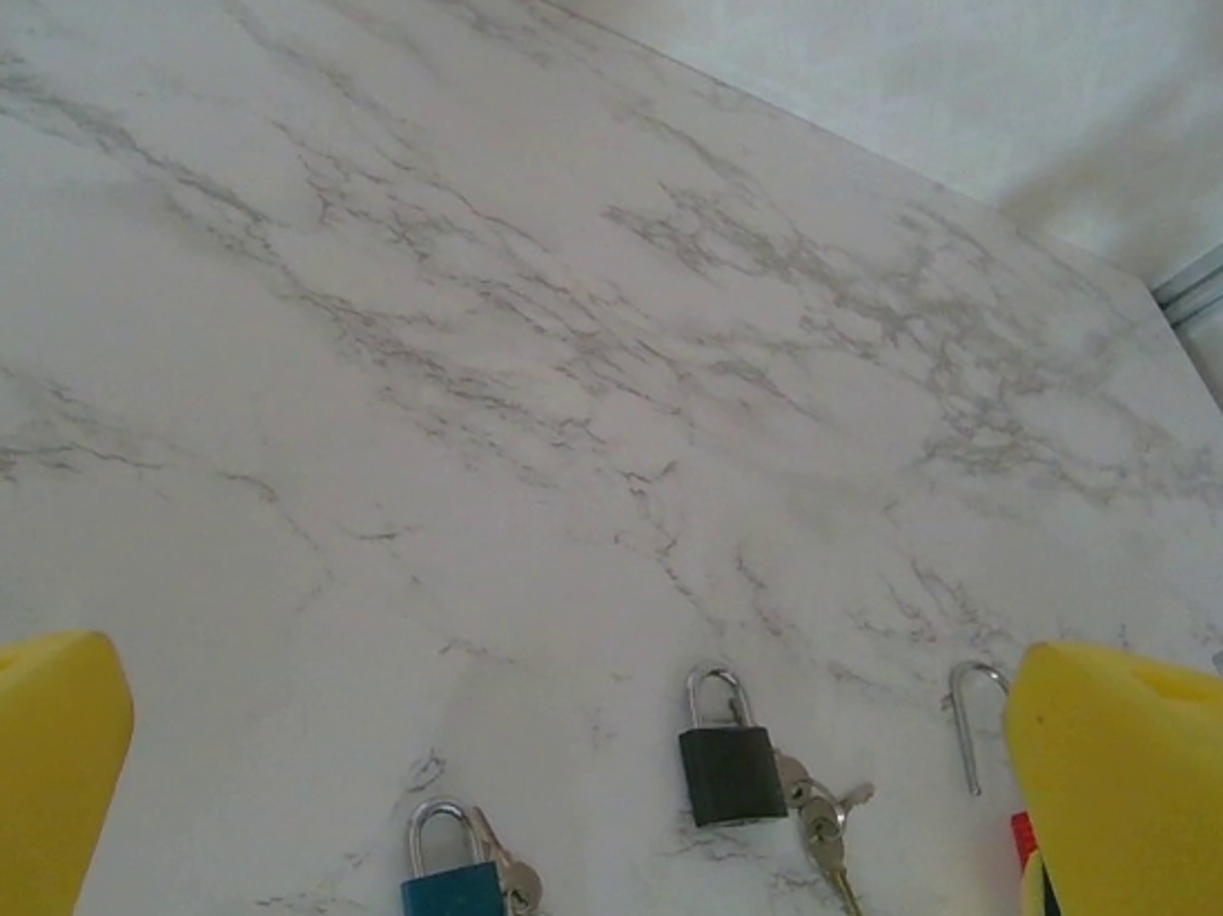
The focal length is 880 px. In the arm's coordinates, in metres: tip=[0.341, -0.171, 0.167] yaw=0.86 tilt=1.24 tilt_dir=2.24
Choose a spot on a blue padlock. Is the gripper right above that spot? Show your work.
Blue padlock: pixel (455, 910)
Where the gripper would land: (250, 899)
Gap right in the image: about 0.047 m
Gap up in the image: about 0.001 m
Image right, in the arm's axes = (cos(yaw), sin(yaw)) = (cos(0.86), sin(0.86)) = (0.652, 0.758)
Image up, in the arm's axes = (-sin(yaw), cos(yaw)) = (-0.758, 0.652)
Move = gap right * image right + gap up * image up = 0.047 * (0.652, 0.758) + 0.001 * (-0.758, 0.652) = (0.030, 0.036) m
Target = tip + move = (0.341, -0.171) + (0.030, 0.036) = (0.371, -0.135) m
Length of the move = sqrt(0.030^2 + 0.036^2) = 0.047 m
Lined up (within 0.02 m)? 0.047 >= 0.02, so no
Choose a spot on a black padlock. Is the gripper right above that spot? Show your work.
Black padlock: pixel (734, 763)
Where the gripper would land: (250, 899)
Gap right in the image: about 0.135 m
Gap up in the image: about 0.048 m
Image right, in the arm's axes = (cos(yaw), sin(yaw)) = (cos(0.86), sin(0.86)) = (0.652, 0.758)
Image up, in the arm's axes = (-sin(yaw), cos(yaw)) = (-0.758, 0.652)
Move = gap right * image right + gap up * image up = 0.135 * (0.652, 0.758) + 0.048 * (-0.758, 0.652) = (0.052, 0.134) m
Target = tip + move = (0.341, -0.171) + (0.052, 0.134) = (0.393, -0.037) m
Length of the move = sqrt(0.052^2 + 0.134^2) = 0.144 m
Lined up (within 0.02 m)? 0.144 >= 0.02, so no
